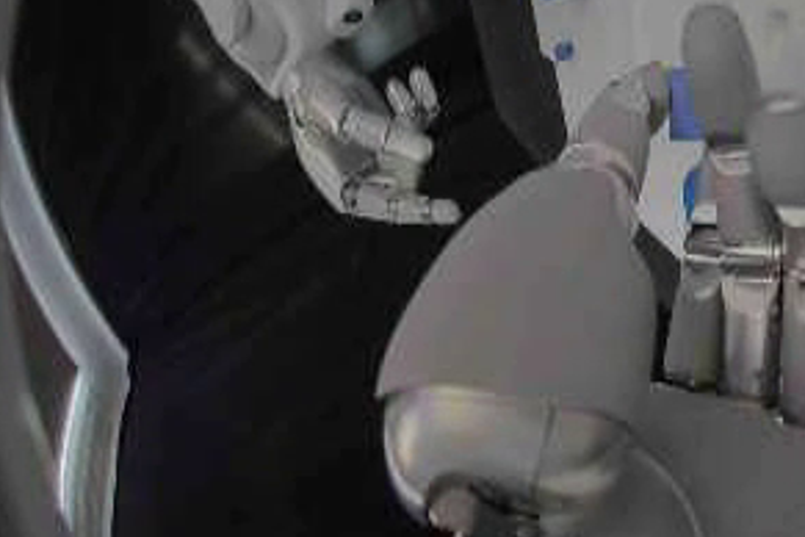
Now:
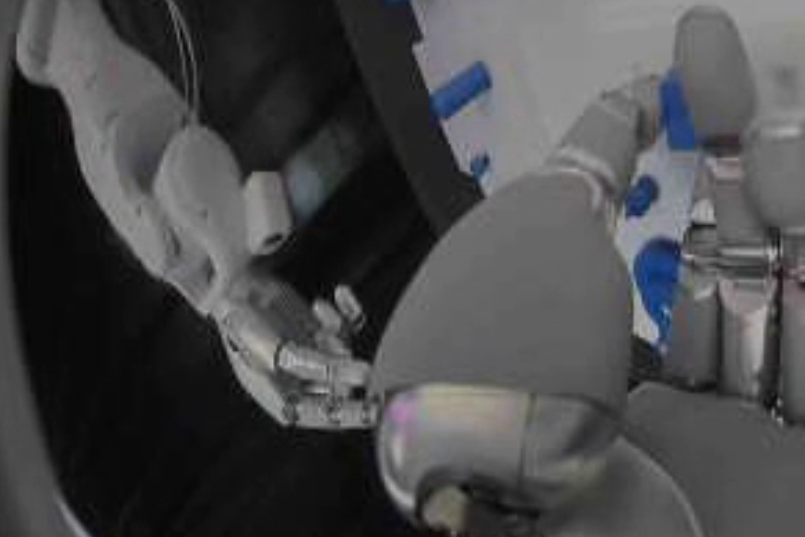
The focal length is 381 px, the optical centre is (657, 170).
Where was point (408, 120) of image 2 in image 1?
[495, 1]
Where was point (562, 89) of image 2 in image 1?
[659, 2]
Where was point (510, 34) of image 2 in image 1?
out of view
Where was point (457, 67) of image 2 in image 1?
out of view
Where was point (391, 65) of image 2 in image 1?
out of view
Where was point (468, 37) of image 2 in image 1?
out of view
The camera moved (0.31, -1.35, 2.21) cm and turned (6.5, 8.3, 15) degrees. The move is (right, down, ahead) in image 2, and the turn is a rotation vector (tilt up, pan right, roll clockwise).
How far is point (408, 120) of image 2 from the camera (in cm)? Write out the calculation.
Same point in image 1: (495, 1)
Lens distortion: too large to triangulate
Estimated depth ≈ 44.4 cm
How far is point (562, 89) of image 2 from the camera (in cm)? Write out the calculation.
Same point in image 1: (659, 2)
Lens distortion: too large to triangulate
Estimated depth ≈ 19.8 cm
